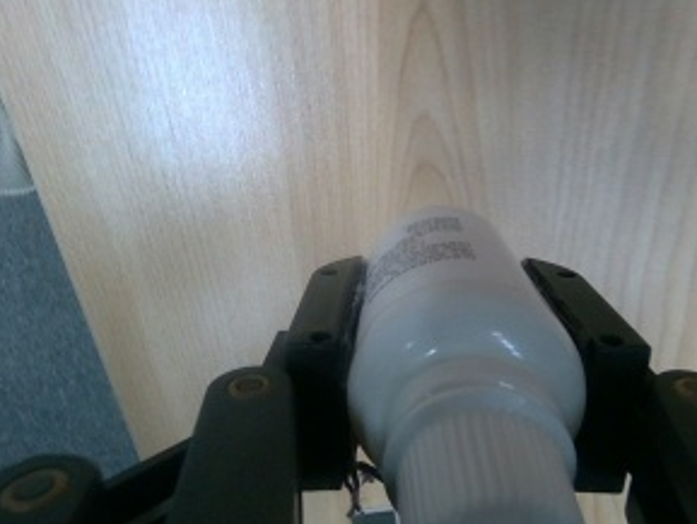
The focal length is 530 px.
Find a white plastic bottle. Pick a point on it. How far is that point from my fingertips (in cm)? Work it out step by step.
Where the fingertips would meet: at (431, 310), depth ≈ 11.2 cm
White plastic bottle: at (466, 385), depth ≈ 6.3 cm
Ahead = object depth - fingertip depth = 6.3 - 11.2 = -4.9 cm
Right of the fingertips ≈ 0.0 cm
Down from the fingertips ≈ 0.6 cm
Total distance = √(ahead² + right² + down²) = √((-4.9)² + 0.0² + 0.6²) = 4.9 cm
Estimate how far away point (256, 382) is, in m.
0.073
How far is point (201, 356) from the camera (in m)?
0.200
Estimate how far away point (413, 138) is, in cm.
16.9
